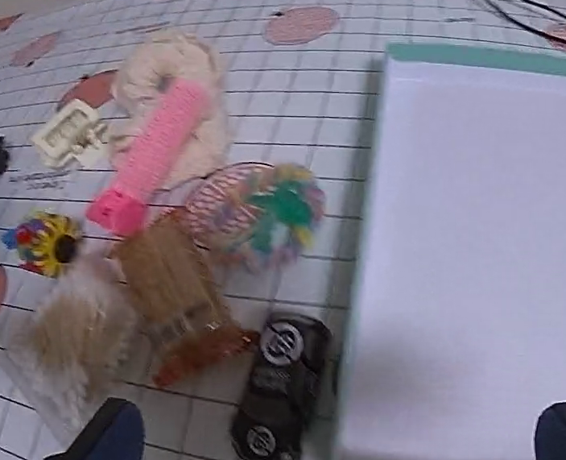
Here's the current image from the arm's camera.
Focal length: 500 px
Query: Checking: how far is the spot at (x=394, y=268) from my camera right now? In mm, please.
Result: 258mm.
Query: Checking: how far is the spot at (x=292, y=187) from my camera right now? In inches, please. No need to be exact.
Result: 11in.
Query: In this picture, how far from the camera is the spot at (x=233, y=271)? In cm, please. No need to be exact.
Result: 28cm.
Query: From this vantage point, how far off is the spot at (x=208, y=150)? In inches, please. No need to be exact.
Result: 13in.
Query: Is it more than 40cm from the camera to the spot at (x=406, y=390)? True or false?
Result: False.
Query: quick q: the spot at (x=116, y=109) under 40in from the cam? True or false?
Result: True.
